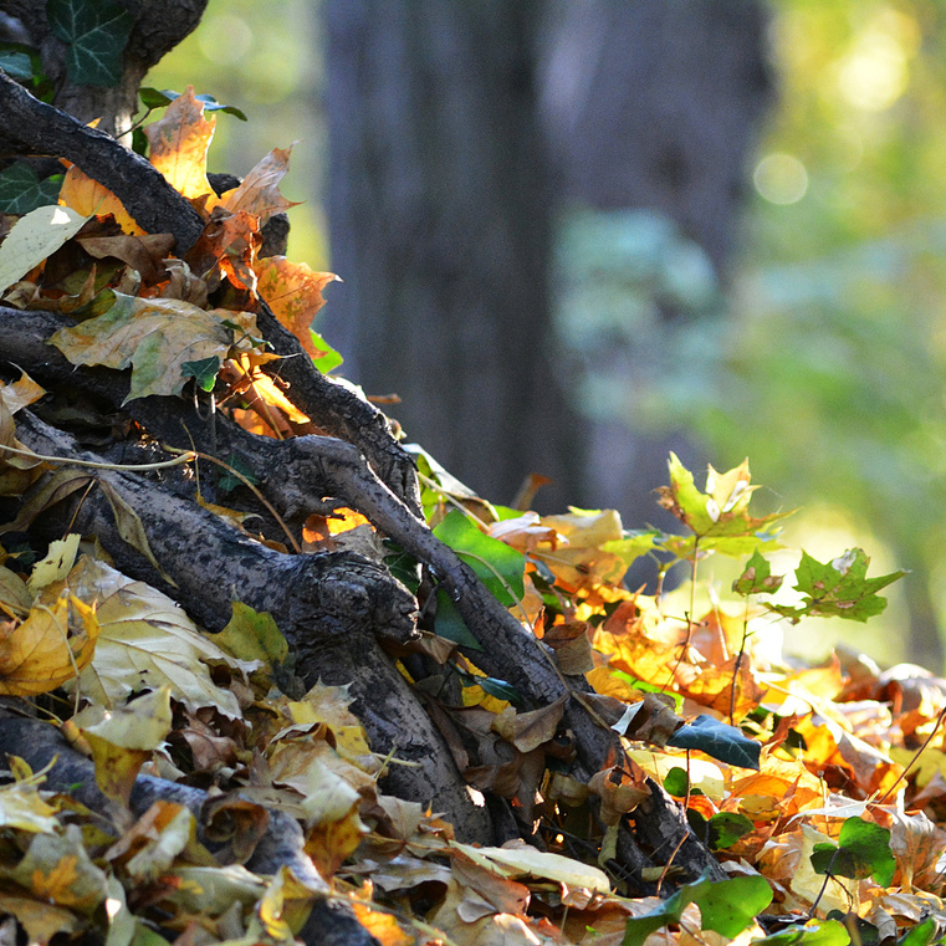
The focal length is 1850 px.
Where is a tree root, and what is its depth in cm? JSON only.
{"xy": [397, 521], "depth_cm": 92.6}
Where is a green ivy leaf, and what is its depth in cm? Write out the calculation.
Position in the image: (712, 906)
Opposite edges: (627, 926), (770, 891)
Span in pixels = √((770 − 627)² + (926 − 891)²) = 147 px
Real span ≈ 6.4 cm
Depth = focal length × real span ÷ span in pixels = 1850 × 6.4 ÷ 147 = 80.5 cm
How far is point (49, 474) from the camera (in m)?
0.918
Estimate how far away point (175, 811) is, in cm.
72.9
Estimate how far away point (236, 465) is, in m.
0.962
